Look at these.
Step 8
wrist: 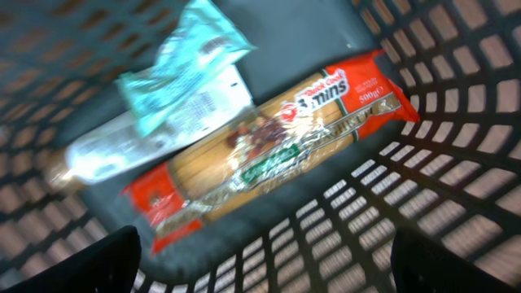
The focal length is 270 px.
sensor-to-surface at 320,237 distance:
22.7 centimetres
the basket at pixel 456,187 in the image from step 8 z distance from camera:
17.4 centimetres
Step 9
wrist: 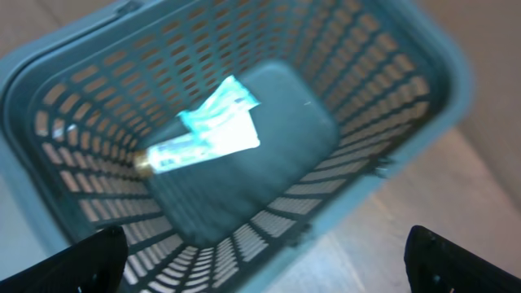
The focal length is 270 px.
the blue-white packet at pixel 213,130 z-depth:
47.4 centimetres
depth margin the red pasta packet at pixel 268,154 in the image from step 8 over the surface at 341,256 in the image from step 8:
6.7 centimetres
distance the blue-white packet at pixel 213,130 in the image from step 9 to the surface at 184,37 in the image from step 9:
17.9 centimetres
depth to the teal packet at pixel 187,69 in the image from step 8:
24.3 centimetres
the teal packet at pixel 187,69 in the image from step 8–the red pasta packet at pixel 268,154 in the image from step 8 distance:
11.1 centimetres
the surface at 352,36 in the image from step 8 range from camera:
27.8 centimetres
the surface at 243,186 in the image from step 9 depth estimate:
48.0 centimetres
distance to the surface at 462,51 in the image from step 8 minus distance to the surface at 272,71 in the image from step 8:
-9.7 centimetres
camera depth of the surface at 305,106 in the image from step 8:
25.5 centimetres
